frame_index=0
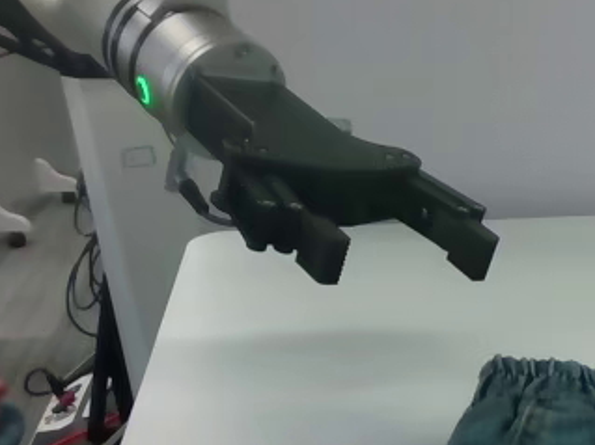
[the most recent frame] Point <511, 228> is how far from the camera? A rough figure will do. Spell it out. three feet
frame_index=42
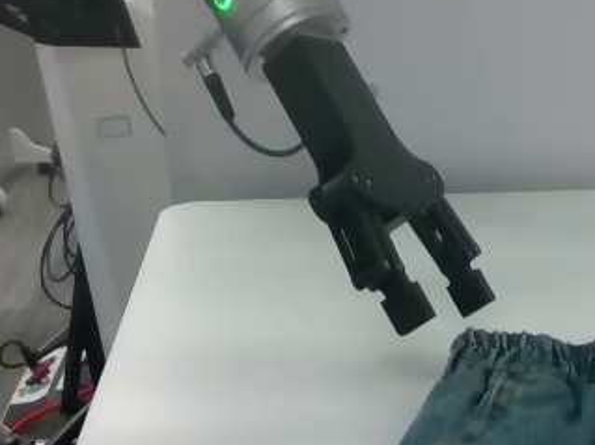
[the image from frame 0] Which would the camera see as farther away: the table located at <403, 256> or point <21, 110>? point <21, 110>
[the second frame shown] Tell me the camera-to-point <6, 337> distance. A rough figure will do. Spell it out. eight feet
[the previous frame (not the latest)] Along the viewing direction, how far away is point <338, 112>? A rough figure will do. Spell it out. three feet
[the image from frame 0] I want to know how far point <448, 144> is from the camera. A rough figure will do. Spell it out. three feet
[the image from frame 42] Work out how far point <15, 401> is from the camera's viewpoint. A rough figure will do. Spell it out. seven feet
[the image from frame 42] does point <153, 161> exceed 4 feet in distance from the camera yes
